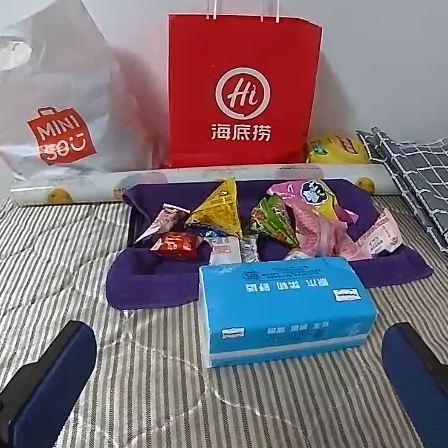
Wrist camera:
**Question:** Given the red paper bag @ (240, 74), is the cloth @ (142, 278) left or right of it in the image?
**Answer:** left

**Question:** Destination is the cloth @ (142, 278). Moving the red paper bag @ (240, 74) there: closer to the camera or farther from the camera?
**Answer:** closer

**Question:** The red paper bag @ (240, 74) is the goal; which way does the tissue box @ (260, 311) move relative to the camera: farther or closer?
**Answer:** farther

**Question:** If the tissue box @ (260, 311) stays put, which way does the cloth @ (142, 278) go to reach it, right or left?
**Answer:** right

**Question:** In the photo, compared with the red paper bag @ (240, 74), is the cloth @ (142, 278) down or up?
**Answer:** down

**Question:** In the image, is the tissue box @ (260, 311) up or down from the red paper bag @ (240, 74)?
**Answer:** down

